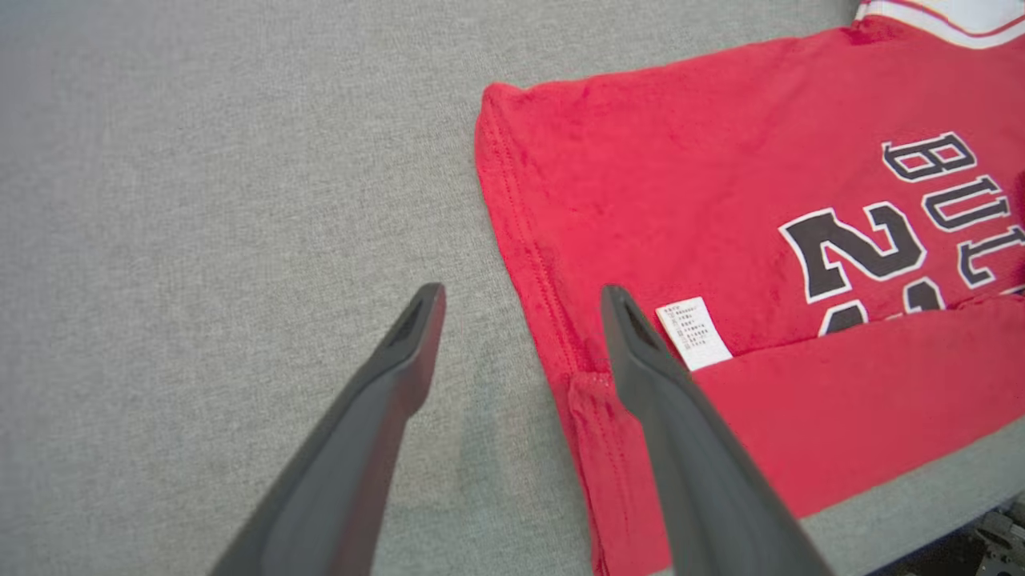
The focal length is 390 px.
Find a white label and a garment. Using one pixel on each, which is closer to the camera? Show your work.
White label: pixel (685, 317), depth ≈ 18.6 cm
Garment: pixel (781, 177), depth ≈ 21.1 cm
Depths: 18.6 < 21.1
Closer to the camera: white label
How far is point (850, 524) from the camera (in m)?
0.181
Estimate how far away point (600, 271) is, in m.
0.192
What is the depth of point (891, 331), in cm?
18.6
